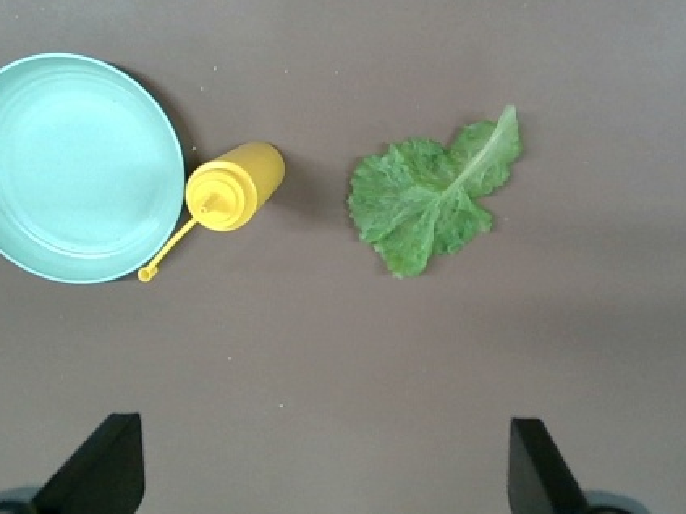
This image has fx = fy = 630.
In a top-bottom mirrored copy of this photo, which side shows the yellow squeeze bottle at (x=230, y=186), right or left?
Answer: left
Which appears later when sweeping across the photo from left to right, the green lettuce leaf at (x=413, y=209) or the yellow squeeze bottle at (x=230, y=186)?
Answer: the green lettuce leaf
